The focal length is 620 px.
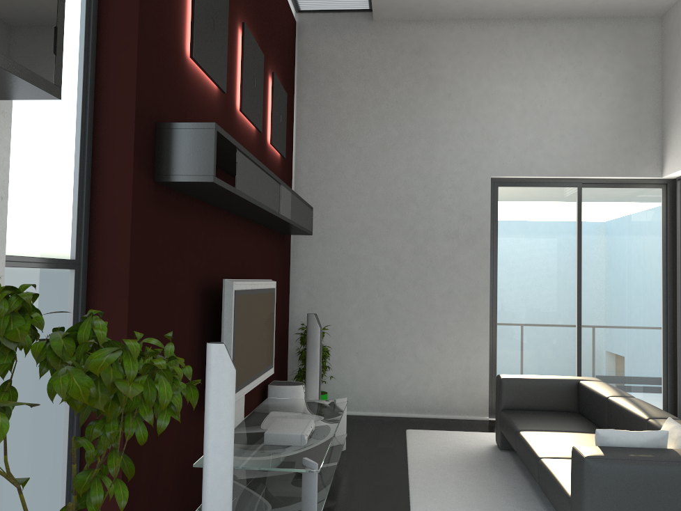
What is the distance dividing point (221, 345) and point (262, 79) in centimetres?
286

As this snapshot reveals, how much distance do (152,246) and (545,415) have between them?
12.1 ft

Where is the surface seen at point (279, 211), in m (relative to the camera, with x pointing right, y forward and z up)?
(-0.48, 4.85, 0.34)

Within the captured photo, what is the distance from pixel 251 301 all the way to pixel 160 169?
4.93 ft

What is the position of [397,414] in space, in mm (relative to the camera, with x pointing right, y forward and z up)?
(639, 6872, -1769)

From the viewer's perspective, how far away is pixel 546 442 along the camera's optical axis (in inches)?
171

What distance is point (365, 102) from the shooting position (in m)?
7.07

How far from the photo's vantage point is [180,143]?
3.10 metres

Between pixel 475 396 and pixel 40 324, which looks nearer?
pixel 40 324

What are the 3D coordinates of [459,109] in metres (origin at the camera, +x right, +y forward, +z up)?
(1.35, 6.97, 1.65)

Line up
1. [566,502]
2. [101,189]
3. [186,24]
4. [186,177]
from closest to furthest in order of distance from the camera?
1. [101,189]
2. [186,177]
3. [566,502]
4. [186,24]

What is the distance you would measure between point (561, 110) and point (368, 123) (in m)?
2.16

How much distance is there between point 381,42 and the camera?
7.08m

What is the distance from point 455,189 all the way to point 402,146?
2.54 feet

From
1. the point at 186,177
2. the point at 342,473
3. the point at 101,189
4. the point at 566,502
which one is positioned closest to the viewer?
the point at 101,189

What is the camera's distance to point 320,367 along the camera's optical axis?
611 centimetres

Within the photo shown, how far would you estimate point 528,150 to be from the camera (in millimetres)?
6881

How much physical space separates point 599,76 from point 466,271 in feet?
8.66

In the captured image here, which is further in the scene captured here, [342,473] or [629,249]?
[629,249]

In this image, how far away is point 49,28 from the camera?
163cm

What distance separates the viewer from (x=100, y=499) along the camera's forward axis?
1205mm

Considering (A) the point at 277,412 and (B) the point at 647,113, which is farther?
(B) the point at 647,113

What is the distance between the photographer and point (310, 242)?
7.06 m
